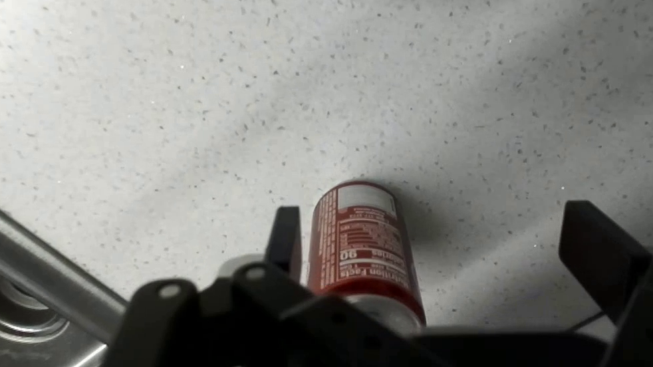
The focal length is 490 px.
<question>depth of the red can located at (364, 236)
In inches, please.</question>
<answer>9.4 in</answer>
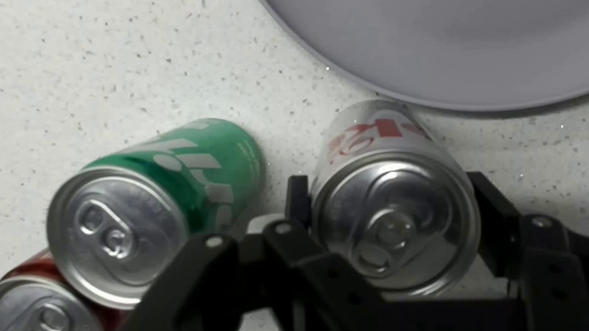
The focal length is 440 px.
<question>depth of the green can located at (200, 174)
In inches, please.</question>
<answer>6.8 in</answer>
